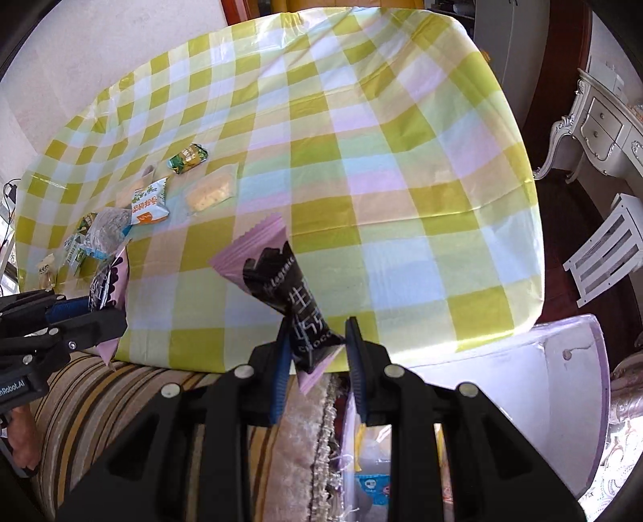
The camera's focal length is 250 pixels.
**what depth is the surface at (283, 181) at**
roughly 24.5 cm

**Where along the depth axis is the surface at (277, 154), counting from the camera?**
roughly 27.1 cm

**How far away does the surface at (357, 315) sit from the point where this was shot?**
roughly 17.0 cm

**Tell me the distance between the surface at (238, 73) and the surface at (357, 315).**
roughly 52.3 cm

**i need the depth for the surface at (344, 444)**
roughly 14.8 cm

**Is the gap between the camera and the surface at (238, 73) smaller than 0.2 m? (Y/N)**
N

